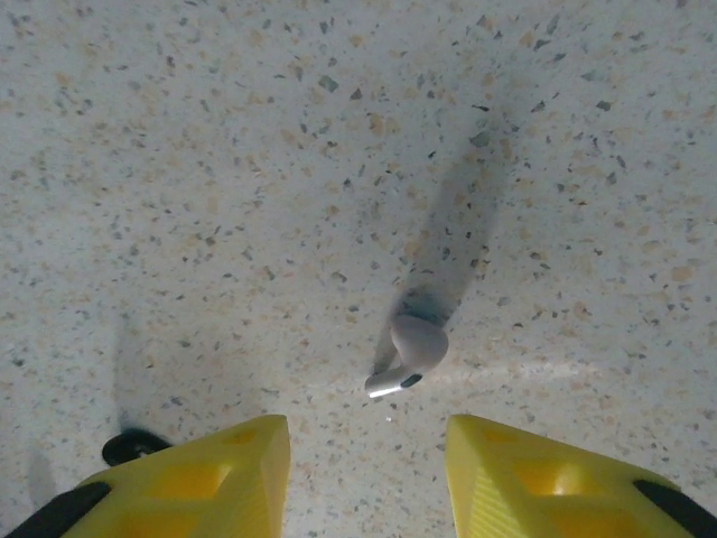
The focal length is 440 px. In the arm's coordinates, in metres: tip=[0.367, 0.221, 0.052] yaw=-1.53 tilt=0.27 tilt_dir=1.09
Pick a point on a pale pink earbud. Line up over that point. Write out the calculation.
Pale pink earbud: pixel (410, 350)
Going straight down, the gripper lands at: (393, 356)
Error right in the picture: about 0.005 m
Error up in the picture: about 0.004 m
Picture right, in the arm's axes = (cos(yaw), sin(yaw)) = (cos(-1.53), sin(-1.53)) = (0.041, -0.999)
Picture up, in the arm's axes = (-sin(yaw), cos(yaw)) = (0.999, 0.041)
Move = error right * picture right + error up * picture up = 0.005 * (0.041, -0.999) + 0.004 * (0.999, 0.041) = (0.004, -0.005) m
New position = tip + move = (0.367, 0.221) + (0.004, -0.005) = (0.371, 0.216) m
Distance to move = sqrt(0.004^2 + (-0.005)^2) = 0.006 m
Lined up already (within 0.02 m)? 0.006 < 0.02, so yes
